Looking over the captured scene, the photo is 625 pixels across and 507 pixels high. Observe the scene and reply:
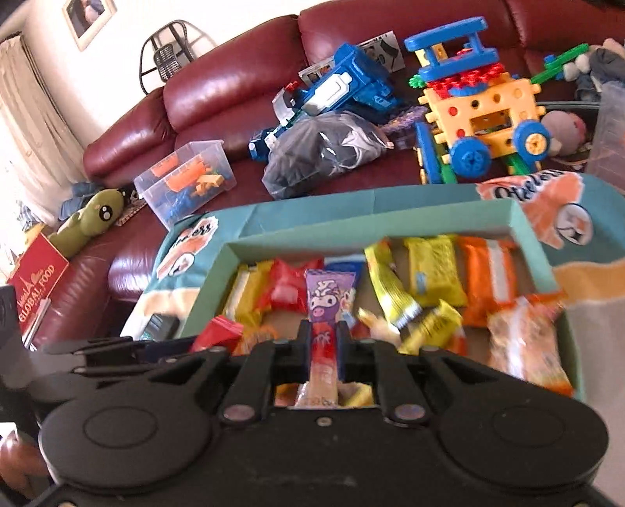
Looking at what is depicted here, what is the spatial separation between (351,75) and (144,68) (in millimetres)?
1268

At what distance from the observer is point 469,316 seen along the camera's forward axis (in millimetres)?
244

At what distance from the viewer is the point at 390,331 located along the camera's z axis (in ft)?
0.859

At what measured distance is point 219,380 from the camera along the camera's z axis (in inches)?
2.96

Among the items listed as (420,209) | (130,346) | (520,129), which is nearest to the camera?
(130,346)

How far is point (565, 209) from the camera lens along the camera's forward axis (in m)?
0.272

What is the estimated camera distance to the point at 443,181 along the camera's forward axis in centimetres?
43.9

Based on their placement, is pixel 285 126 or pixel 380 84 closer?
pixel 380 84

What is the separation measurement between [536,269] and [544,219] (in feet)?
0.398

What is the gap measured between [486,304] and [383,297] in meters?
0.102

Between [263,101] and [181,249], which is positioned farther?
[263,101]

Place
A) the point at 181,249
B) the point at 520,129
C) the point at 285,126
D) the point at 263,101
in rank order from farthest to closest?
the point at 263,101
the point at 285,126
the point at 181,249
the point at 520,129

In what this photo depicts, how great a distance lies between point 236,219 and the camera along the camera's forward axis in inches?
20.88

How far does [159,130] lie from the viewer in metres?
1.128

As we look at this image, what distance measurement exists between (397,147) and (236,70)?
731mm

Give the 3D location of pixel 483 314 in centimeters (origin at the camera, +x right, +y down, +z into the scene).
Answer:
(14.8, 5.3, 23.7)

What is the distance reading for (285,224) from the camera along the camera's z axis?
0.465m

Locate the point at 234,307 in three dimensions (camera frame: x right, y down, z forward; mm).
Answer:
(-109, 61, 345)

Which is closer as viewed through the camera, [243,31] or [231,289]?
[231,289]

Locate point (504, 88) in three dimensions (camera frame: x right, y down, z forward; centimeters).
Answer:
(27.9, -26.1, 32.6)

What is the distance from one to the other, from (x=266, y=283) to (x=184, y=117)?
1106 millimetres

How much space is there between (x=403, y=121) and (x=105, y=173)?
1.695m

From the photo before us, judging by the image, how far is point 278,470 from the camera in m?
0.040
